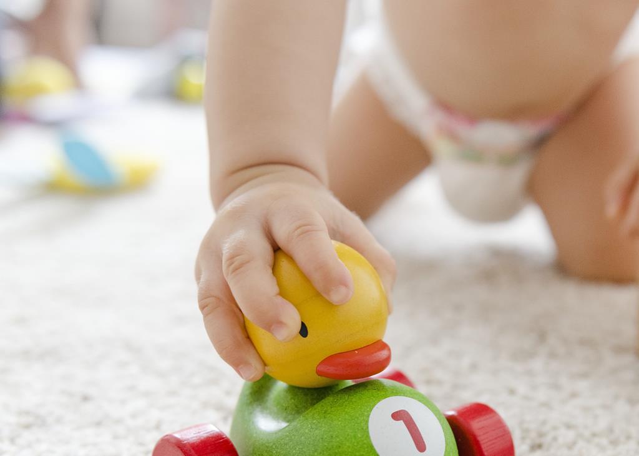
### Find the distance between the blurred blue toy piece at column 88, row 163 and the white diaper at column 460, row 139. Reply in plain English.
Approximately 28.6cm.

### From where this photo was taken, how far away is the white diaper? Reply in plain English.
It's about 66.1cm away.

### Not the pixel distance, the real one: how far is the point at column 545, row 142 from the point at column 404, row 349? Reply in plain English.
About 21.7cm.

### need distance the point at column 508, row 310 to the point at column 304, row 243
Reply in plain English.
Close to 21.8cm.

### Estimate depth: the blurred blue toy piece. Reply in plain English.
Approximately 78.9cm.

### Which has the lower depth value, the point at column 304, row 243 or the point at column 545, row 142? Reply in plain English.
Looks like the point at column 304, row 243.

